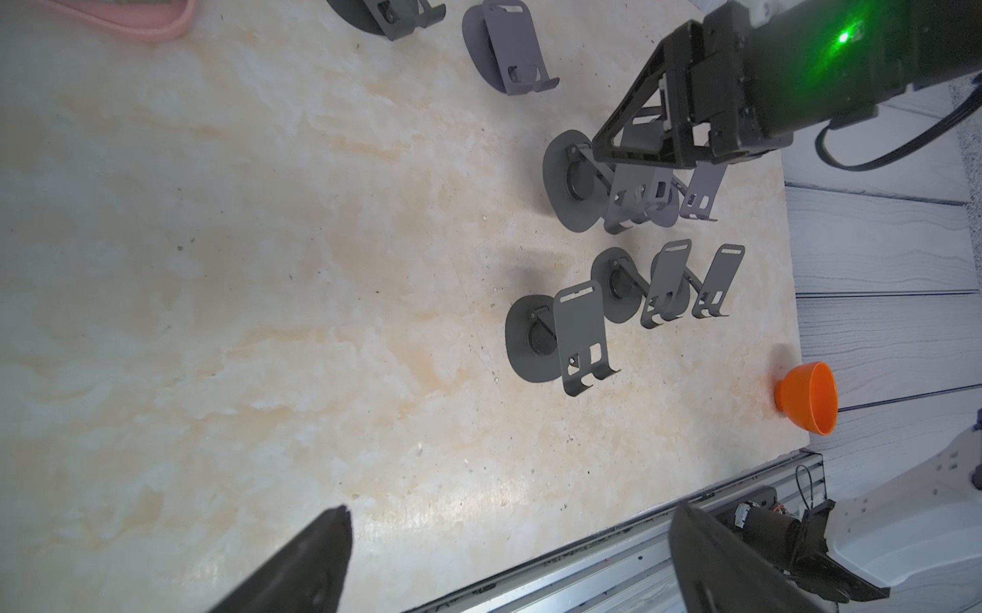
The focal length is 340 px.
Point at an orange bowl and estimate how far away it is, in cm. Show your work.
Pixel: (806, 392)
Edge pixels: (775, 398), (838, 398)
Apparent size = 838 - 775 = 63 px
Real size ≈ 10.6 cm
Distance = focal length · real size / apparent size = 340 · 10.6 / 63 = 57.2 cm
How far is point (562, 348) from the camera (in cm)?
28.2
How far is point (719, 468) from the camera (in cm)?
48.3
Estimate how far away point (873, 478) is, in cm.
59.2
